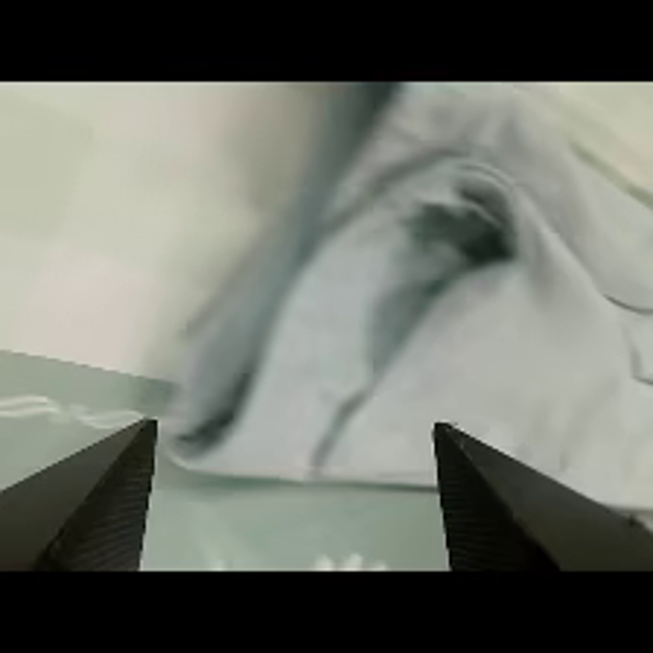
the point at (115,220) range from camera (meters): 0.246
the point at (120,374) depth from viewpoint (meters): 0.264
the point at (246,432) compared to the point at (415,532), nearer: point at (246,432)
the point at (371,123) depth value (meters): 0.287
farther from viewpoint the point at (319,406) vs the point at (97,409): point at (319,406)
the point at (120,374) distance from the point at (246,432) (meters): 0.065
